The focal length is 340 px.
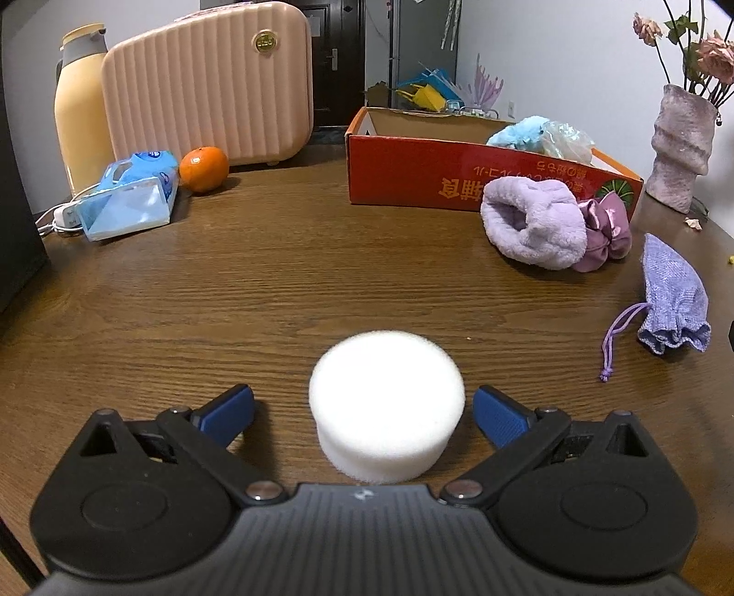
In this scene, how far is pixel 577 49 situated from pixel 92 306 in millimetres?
1557

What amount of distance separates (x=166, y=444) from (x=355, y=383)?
69 millimetres

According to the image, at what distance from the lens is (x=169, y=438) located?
0.252 feet

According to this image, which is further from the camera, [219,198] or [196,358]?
[219,198]

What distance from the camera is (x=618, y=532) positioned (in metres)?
0.037

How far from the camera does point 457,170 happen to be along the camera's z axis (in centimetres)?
29.0

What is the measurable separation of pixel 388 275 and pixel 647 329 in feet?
0.605

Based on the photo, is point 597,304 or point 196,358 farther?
point 597,304

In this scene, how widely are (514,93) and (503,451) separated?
1.966m

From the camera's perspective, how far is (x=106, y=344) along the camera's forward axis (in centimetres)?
17.7

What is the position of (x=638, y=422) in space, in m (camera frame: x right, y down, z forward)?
(0.086, 0.037, 0.078)

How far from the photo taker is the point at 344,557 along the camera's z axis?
4.2 centimetres

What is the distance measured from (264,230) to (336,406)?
0.212 metres

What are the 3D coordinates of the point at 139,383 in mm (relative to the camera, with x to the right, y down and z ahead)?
(-125, 43, 157)

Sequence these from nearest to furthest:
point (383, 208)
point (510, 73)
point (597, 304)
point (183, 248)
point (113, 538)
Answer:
point (113, 538) < point (597, 304) < point (183, 248) < point (383, 208) < point (510, 73)

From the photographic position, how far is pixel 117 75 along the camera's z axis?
29.2cm

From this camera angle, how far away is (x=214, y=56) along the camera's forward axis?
1.019ft

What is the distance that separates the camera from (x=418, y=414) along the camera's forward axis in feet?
0.371

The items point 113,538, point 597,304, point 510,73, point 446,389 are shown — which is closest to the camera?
point 113,538

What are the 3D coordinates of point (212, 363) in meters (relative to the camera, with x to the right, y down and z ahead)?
(-0.083, 0.031, 0.171)

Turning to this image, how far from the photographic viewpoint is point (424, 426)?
0.109 meters

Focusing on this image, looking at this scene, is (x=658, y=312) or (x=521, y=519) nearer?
(x=521, y=519)

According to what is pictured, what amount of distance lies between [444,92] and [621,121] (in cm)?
163.3
